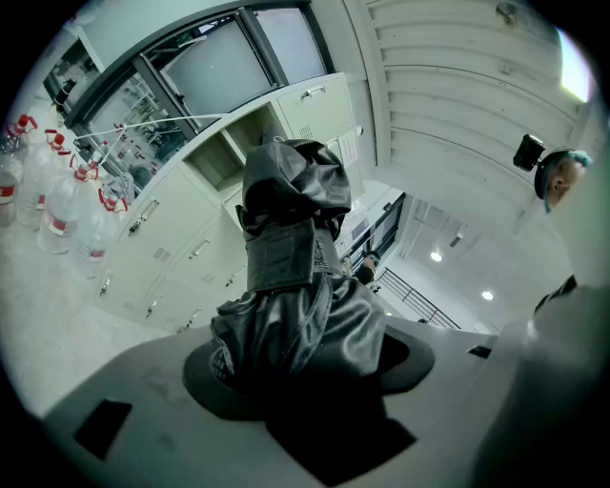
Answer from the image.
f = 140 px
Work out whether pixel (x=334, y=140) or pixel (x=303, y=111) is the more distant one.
Pixel (x=334, y=140).
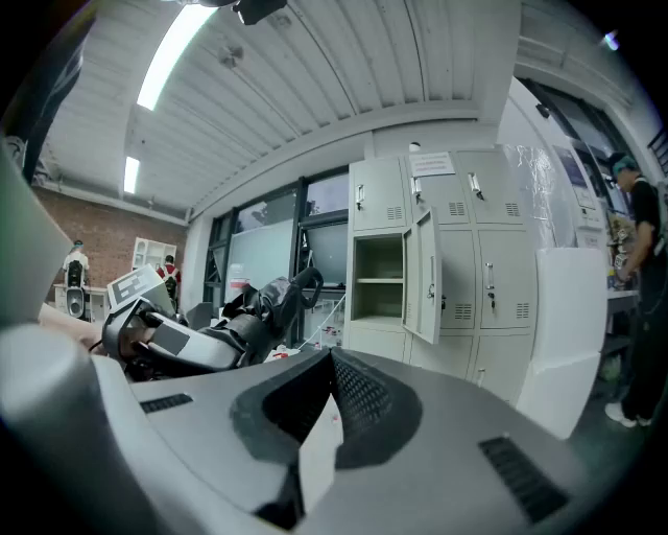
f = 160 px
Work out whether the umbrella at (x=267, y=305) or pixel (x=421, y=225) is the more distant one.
Pixel (x=421, y=225).
